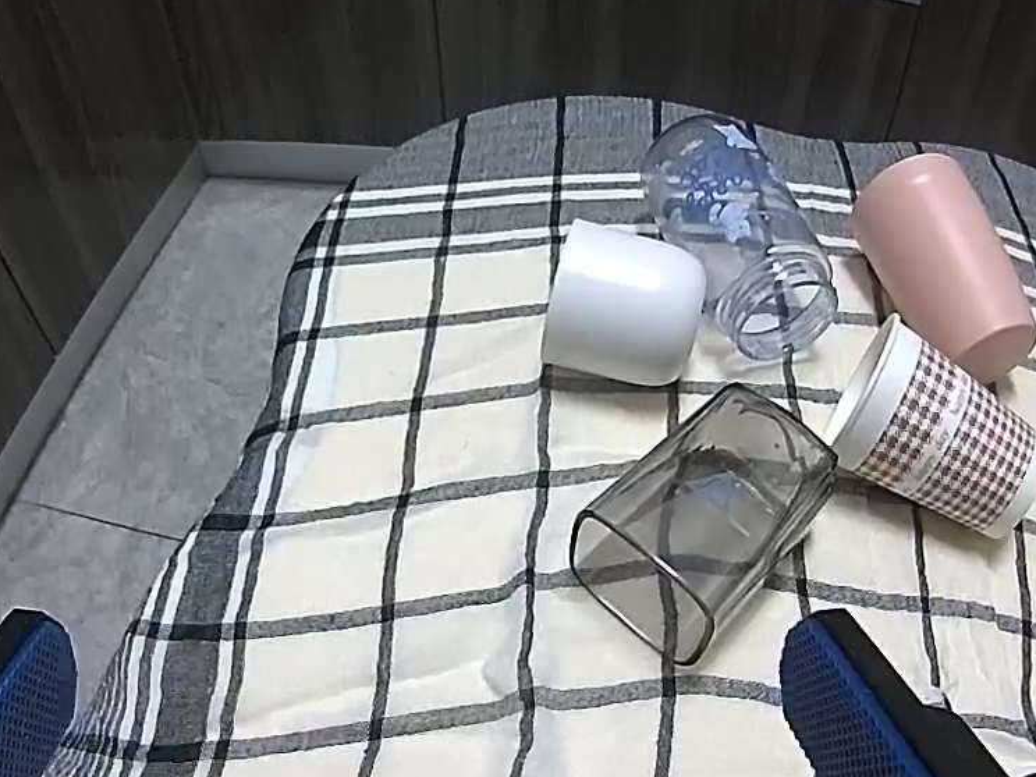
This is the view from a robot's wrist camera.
To put a marker next to the pink plastic cup near [928, 237] on the side farthest from the small white cup near [627, 293], should it go on the left or right of the pink plastic cup near [928, 237] in the photo?
right
After rotating the picture half a turn, is the paper cup near [921, 425] on the right or left of the small white cup near [627, 293]?
left
To spot the pink plastic cup near [928, 237] near the beginning of an edge-to-edge sweep of the photo, should the sweep begin at the right or left edge?
right
